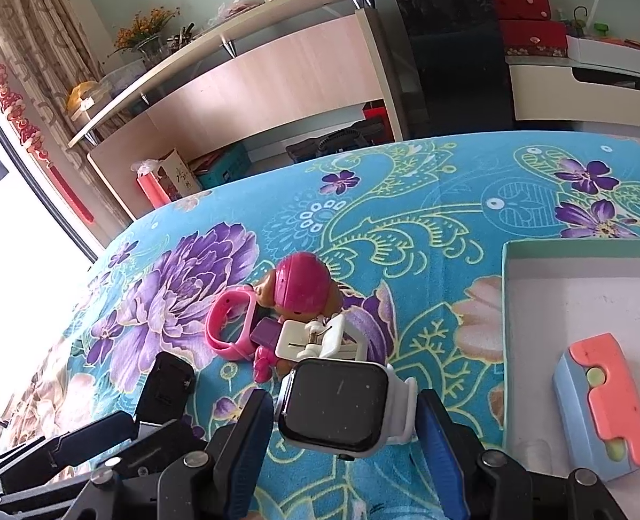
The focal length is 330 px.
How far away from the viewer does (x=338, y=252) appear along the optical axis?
259mm

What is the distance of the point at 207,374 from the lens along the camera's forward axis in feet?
0.714

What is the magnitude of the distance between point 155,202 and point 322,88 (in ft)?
2.878

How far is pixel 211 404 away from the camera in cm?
19.6

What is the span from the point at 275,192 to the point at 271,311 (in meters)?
0.179

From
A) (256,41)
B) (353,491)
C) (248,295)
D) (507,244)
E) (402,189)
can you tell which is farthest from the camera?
(256,41)

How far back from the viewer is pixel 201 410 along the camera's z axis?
0.194 metres

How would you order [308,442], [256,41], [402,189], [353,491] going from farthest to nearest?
1. [256,41]
2. [402,189]
3. [353,491]
4. [308,442]

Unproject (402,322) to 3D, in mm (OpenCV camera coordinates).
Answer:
(50, 38, 193)

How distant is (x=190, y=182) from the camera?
1.427 meters

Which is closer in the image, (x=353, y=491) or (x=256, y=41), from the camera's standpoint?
(x=353, y=491)

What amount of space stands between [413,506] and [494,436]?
51mm

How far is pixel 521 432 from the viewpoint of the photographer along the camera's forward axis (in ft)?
0.379

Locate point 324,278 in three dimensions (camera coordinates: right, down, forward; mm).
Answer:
(2, 10, 174)

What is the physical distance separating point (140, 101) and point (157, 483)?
1940 millimetres

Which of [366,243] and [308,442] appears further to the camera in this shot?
[366,243]

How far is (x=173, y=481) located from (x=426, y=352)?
14.7cm

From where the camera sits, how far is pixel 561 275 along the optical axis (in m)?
0.163

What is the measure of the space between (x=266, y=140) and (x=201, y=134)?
35.4cm

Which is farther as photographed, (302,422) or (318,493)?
(318,493)

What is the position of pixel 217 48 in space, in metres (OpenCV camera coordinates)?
(-0.482, -1.009, 1.249)

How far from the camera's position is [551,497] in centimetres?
4.9

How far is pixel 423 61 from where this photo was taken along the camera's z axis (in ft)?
3.098
